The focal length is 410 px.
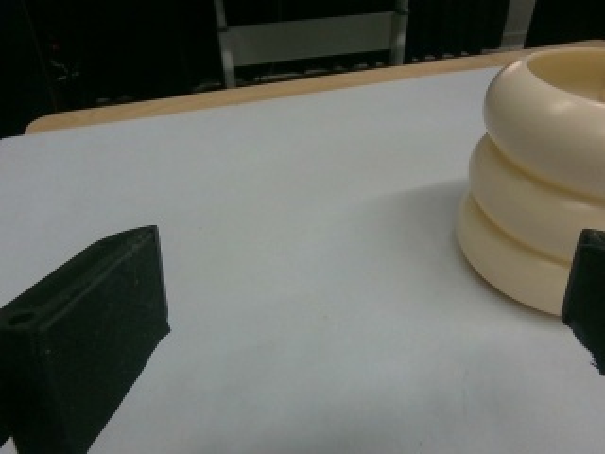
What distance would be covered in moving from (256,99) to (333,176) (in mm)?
214

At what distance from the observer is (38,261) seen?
9.31 inches

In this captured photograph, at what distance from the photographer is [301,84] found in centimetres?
49.3

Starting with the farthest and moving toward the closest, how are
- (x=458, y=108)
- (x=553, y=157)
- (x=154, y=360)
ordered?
(x=458, y=108) → (x=154, y=360) → (x=553, y=157)

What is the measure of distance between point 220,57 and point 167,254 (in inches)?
62.78

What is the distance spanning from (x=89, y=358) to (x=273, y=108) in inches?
13.70

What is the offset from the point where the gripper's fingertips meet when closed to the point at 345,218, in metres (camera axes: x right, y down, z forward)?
(0.011, -0.013, 0.142)

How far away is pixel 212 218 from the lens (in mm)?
261

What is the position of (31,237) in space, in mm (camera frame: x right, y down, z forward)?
(-163, 6, 255)

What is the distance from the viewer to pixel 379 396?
16.4cm

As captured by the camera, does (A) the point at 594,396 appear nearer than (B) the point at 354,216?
Yes

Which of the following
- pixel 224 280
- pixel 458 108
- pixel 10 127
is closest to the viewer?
pixel 224 280

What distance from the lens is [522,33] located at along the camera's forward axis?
2.448 m

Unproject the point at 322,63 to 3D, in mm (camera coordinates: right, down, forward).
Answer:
(92, -741, 1855)

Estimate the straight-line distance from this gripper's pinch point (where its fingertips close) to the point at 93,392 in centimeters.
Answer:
7.0

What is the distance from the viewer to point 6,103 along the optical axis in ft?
3.760

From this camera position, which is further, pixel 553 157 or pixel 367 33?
pixel 367 33

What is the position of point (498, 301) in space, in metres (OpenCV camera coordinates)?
(0.097, 0.037, 0.198)

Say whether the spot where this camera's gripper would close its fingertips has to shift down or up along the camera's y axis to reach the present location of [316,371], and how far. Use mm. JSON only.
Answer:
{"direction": "down", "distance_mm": 54}

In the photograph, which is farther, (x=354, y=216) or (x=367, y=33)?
(x=367, y=33)

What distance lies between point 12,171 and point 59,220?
8.8 centimetres

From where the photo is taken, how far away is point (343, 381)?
0.559 feet

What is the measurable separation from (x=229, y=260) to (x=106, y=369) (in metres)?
0.159

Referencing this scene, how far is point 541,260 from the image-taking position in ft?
0.568

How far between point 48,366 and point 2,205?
0.277 meters

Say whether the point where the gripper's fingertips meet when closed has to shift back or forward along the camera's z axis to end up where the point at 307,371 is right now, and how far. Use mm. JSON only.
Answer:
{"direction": "forward", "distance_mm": 62}

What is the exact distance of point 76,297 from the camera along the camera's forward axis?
0.066 metres
